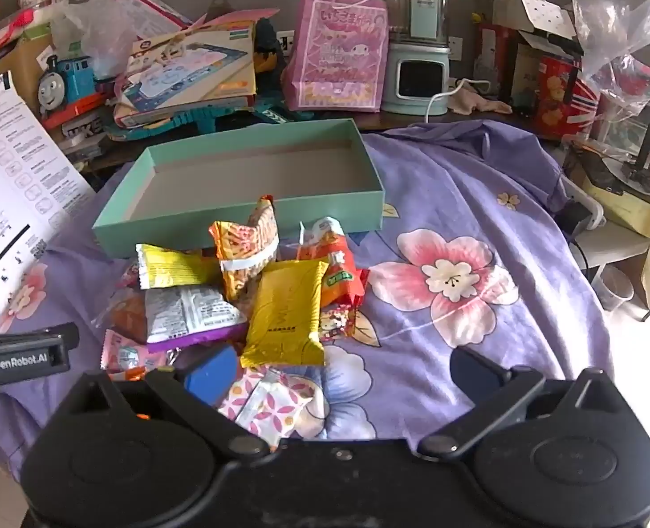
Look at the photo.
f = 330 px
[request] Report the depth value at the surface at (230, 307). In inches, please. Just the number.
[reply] 11.5
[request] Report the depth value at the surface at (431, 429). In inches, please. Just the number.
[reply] 9.1
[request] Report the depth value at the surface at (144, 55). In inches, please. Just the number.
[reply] 22.9
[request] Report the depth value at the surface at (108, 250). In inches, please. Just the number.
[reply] 15.4
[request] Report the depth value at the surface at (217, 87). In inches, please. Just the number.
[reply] 23.4
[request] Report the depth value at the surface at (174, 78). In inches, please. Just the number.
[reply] 23.0
